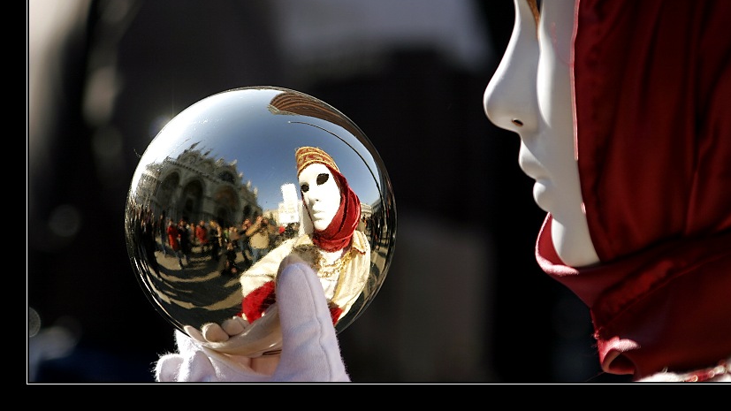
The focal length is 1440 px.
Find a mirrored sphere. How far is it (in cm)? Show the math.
Position in the image: (257, 214)
Edge pixels: (130, 254), (387, 174)
Size in pixels = sqrt((387 - 130)**2 + (254 - 174)**2) = 269 px
Real size ~ 13.9 cm
Depth = focal length * real size / size in pixels = 1440 * 13.9 / 269 = 74.4 cm
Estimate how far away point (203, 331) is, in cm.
75.6
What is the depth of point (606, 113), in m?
0.818
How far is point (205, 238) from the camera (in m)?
0.726
